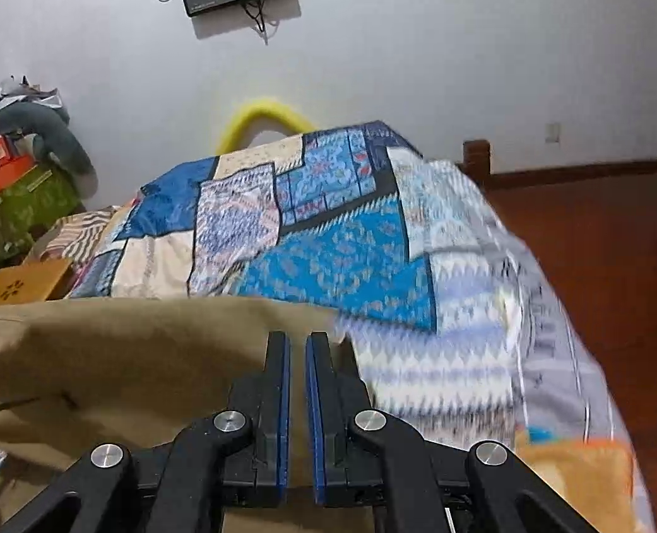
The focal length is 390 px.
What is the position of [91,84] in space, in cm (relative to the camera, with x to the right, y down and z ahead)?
(-103.4, -80.3, 135.7)

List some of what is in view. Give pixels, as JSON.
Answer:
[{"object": "pants", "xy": [127, 369]}]

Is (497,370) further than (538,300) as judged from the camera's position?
No

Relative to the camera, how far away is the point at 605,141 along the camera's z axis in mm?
1518

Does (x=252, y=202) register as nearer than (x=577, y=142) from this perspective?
Yes

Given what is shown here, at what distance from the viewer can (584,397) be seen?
13.76 inches

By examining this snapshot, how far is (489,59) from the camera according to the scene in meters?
1.329

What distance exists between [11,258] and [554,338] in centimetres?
195.5

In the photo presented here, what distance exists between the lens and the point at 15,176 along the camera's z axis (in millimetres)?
1227

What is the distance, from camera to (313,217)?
70.2 cm

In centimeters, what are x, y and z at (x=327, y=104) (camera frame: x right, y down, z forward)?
(0.6, -64.4, 146.5)

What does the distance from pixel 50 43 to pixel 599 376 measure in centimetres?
210.0

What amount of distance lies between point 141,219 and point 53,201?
1.092m

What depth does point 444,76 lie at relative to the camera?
4.548ft

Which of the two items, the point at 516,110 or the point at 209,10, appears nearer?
the point at 209,10

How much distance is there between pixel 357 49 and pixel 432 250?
1137mm

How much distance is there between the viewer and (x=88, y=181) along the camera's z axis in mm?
1643

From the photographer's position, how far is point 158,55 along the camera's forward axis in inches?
51.63
